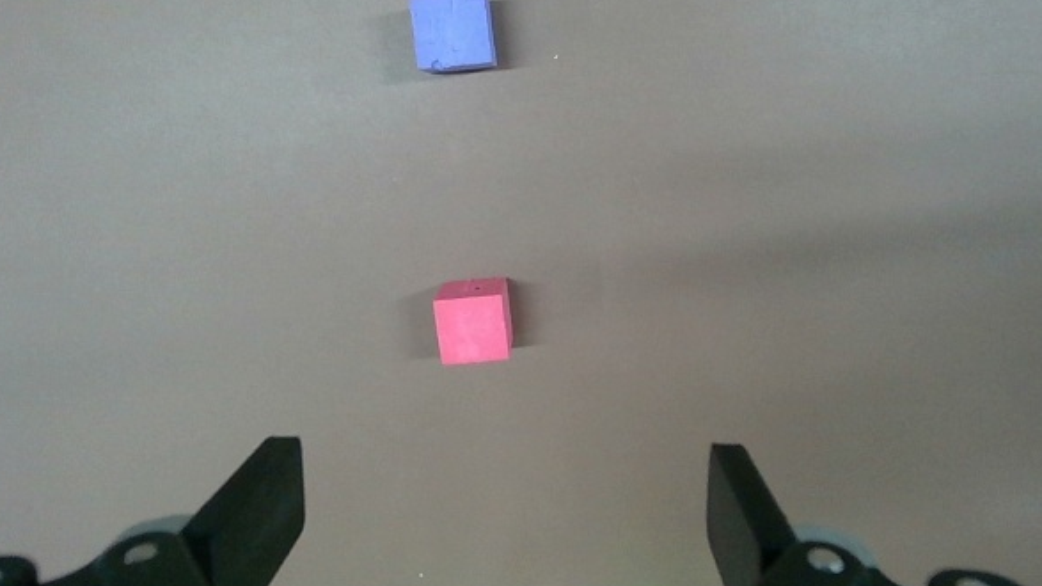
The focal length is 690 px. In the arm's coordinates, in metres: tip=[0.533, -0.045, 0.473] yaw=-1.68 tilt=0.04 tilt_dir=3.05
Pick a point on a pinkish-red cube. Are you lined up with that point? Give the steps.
Pinkish-red cube: at (471, 308)
Going straight down, the gripper lands at: (539, 226)
Offset right in the picture ~ -0.060 m
Offset up in the picture ~ -0.063 m
Picture right, in the arm's axes = (cos(yaw), sin(yaw)) = (cos(-1.68), sin(-1.68)) = (-0.109, -0.994)
Picture up, in the arm's axes = (-sin(yaw), cos(yaw)) = (0.994, -0.109)
Move = offset right * picture right + offset up * picture up = -0.060 * (-0.109, -0.994) + (-0.063) * (0.994, -0.109) = (-0.056, 0.067) m
Target = tip + move = (0.533, -0.045) + (-0.056, 0.067) = (0.477, 0.022) m
Distance to move = sqrt((-0.056)**2 + 0.067**2) = 0.087 m
Lined up (within 0.02 m)? 0.087 >= 0.02, so no
